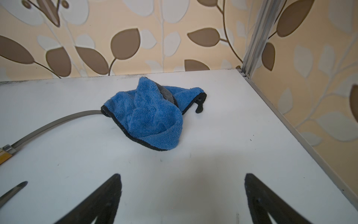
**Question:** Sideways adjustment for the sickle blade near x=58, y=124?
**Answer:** Left 0.277 m

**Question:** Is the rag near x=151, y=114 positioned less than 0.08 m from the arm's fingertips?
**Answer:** No

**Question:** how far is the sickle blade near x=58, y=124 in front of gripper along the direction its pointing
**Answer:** Roughly 0.171 m

